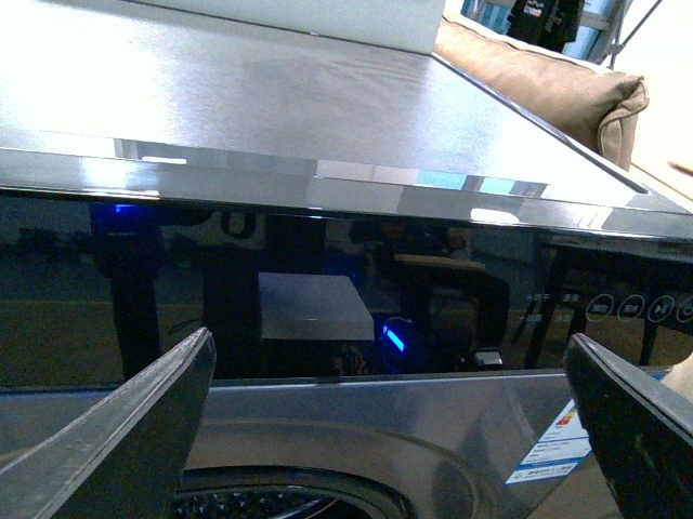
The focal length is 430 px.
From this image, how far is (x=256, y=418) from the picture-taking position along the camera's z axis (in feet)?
0.79

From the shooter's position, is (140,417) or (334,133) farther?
(334,133)

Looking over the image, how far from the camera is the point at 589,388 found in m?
0.09

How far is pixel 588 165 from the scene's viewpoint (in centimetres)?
31.8

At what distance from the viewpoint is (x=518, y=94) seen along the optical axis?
0.65 metres

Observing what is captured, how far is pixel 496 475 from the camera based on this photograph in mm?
327

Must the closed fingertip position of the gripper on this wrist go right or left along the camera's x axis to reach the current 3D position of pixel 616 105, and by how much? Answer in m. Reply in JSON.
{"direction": "right", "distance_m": 0.324}

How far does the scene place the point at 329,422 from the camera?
10.06 inches

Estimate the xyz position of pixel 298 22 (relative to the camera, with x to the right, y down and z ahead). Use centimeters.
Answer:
(-6.6, -34.0, 59.8)

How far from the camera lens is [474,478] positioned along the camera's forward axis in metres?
0.33

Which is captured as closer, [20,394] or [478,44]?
[20,394]

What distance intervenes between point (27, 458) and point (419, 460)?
0.923ft

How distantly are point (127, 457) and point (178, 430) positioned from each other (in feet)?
0.05

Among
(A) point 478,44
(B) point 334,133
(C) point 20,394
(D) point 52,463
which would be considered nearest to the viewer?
(D) point 52,463

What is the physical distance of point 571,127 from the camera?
0.57 m

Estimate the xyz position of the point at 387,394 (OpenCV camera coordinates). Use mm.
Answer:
(23, 73, 247)

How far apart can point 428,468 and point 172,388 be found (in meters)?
0.28

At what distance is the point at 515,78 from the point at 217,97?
0.55 m

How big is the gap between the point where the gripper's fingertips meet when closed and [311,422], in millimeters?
170

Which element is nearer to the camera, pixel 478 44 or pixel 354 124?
pixel 354 124

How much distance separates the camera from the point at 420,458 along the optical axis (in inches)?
11.87

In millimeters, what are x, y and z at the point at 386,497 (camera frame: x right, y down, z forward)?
(32, 184, 339)

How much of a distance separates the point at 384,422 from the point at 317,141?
0.17m

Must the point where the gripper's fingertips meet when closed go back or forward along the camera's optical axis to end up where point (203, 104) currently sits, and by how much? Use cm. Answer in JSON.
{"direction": "forward", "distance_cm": 16.2}

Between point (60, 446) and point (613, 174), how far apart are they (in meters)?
0.35

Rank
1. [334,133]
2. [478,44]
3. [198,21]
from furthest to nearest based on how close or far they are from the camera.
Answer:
1. [478,44]
2. [198,21]
3. [334,133]

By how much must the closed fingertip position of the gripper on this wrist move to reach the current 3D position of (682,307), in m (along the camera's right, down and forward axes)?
(0.188, 0.006, 0.150)
